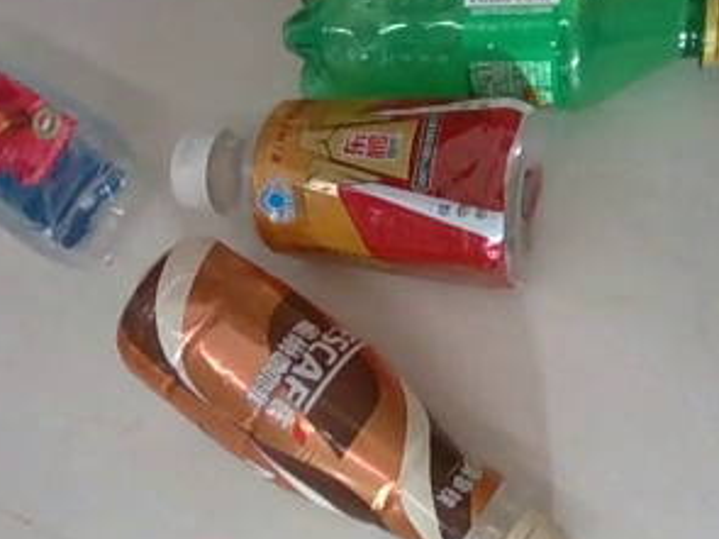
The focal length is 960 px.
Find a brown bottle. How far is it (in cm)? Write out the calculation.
Location: (313, 410)
Endpoints: (303, 493), (394, 366)
Size in pixels = sqrt((394 - 303)**2 + (493 - 366)**2) = 156 px
Actual size ~ 5.0 cm
Distance = focal length * actual size / size in pixels = 960 * 5.0 / 156 = 30.8 cm
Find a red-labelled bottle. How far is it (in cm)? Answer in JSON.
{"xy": [374, 191], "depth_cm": 31.3}
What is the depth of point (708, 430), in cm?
31.2
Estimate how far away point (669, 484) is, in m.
0.311
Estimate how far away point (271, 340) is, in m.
0.310
